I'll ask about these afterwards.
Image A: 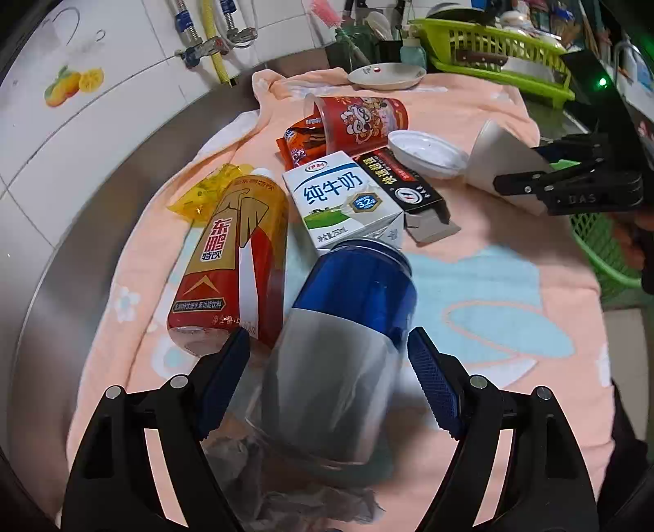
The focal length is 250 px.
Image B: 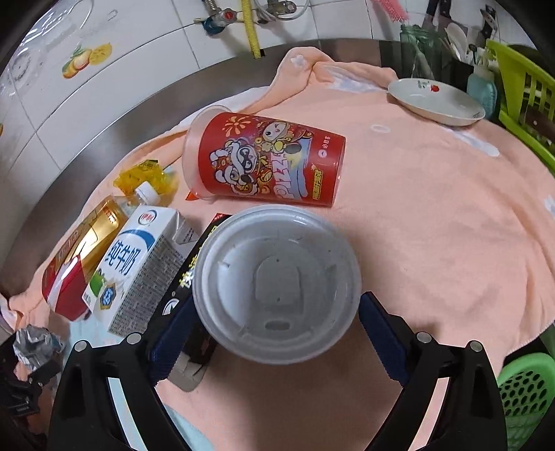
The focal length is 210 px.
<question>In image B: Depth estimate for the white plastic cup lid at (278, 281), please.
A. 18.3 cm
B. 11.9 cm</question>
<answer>B</answer>
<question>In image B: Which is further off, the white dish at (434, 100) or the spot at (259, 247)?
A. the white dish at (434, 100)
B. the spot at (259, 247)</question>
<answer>A</answer>
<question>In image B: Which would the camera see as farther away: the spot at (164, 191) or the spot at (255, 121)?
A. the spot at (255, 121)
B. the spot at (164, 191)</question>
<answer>B</answer>
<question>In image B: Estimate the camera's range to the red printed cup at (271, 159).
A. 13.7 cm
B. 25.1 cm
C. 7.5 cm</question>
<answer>A</answer>
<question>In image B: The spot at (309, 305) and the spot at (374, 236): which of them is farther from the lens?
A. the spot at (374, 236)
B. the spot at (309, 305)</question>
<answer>A</answer>
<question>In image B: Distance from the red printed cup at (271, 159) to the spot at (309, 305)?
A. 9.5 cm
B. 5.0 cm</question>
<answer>A</answer>
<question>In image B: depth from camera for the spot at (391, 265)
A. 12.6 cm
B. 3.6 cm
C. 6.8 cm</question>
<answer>A</answer>
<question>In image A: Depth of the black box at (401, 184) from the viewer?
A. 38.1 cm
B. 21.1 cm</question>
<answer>B</answer>
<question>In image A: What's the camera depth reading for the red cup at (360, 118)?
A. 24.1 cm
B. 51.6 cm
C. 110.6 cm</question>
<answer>A</answer>
